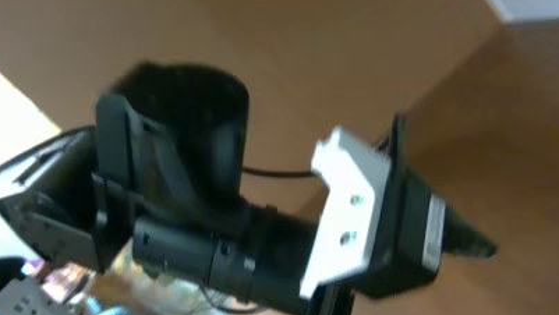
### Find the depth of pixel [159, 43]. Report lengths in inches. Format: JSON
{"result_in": 34.8}

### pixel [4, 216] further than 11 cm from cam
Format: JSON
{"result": true}

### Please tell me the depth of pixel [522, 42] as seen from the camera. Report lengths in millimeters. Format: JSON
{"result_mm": 860}

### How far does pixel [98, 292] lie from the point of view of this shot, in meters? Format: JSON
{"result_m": 2.295}

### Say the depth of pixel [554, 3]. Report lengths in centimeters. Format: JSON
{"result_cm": 81.3}

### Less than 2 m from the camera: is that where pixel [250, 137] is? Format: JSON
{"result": true}

